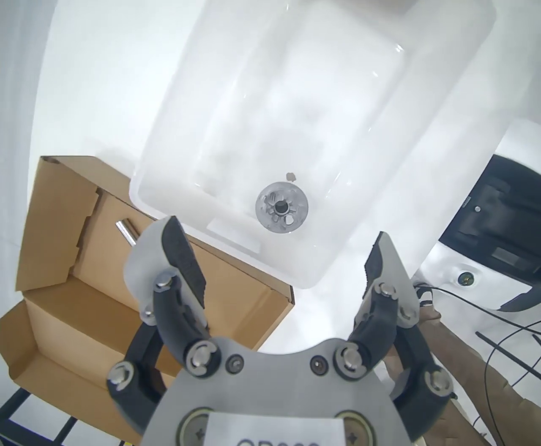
Which is nearest the camera out of the spot at (235, 112) and the spot at (252, 355)?
A. the spot at (235, 112)
B. the spot at (252, 355)
B.

I'm trying to figure out if the spot at (459, 226) or the spot at (350, 236) is closer to the camera. Which?
A. the spot at (350, 236)
B. the spot at (459, 226)
A.

For this image, determine the depth of the spot at (311, 114).
A. 7.2 cm
B. 16.0 cm
C. 24.0 cm
D. 10.7 cm
C.

How far is the spot at (120, 162) from me, looking through this camera?
A. 48.8 cm
B. 25.7 cm
B.

Can you measure the spot at (252, 355) to the spot at (350, 236)?
A. 44.3 cm
B. 26.7 cm
C. 16.1 cm
D. 73.4 cm
B.

depth from camera for the spot at (332, 345)
A. 3.0 cm
B. 1.5 cm
C. 13.1 cm
D. 6.3 cm
D.

